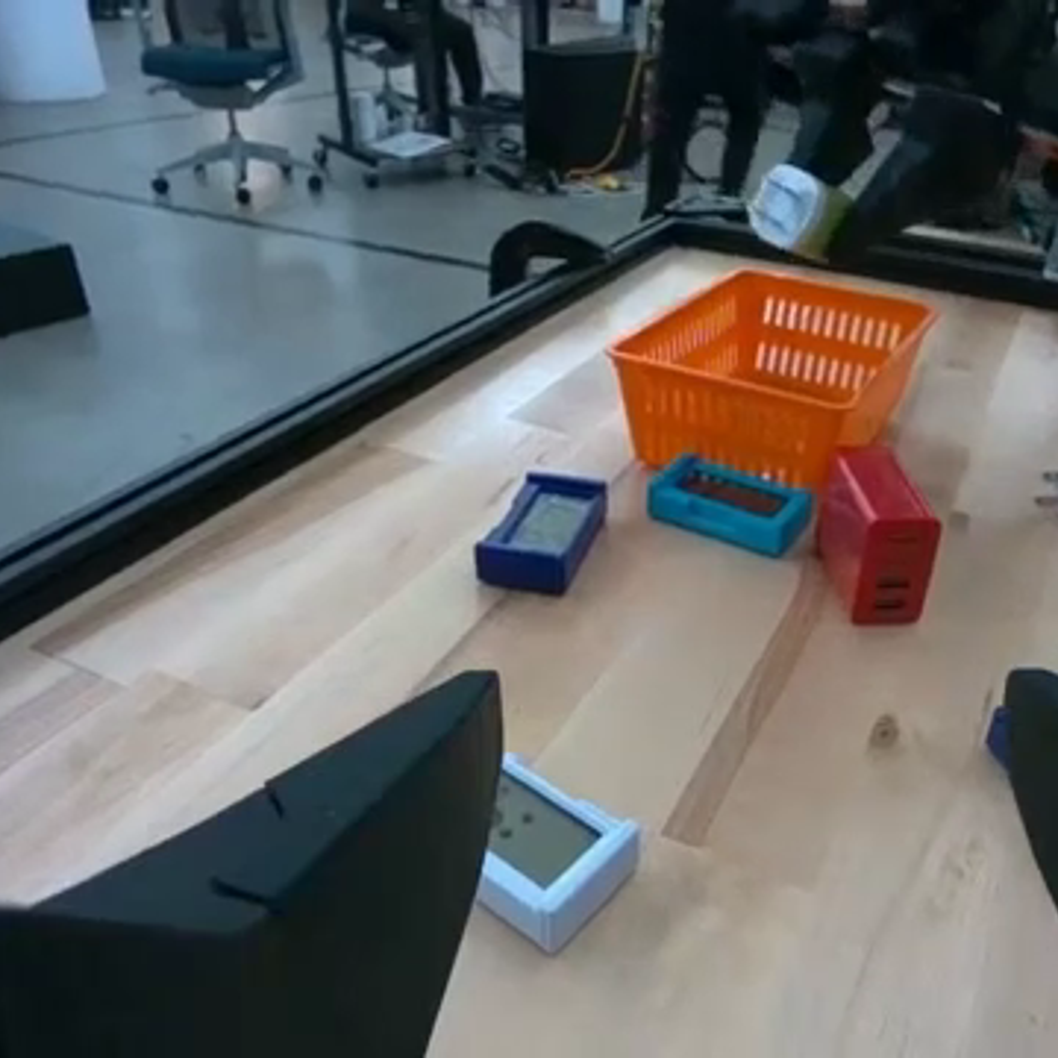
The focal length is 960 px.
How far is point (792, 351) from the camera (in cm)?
52.2
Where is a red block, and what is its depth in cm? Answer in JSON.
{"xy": [877, 533], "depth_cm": 32.9}
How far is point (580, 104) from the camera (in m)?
3.941
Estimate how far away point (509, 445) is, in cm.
45.7
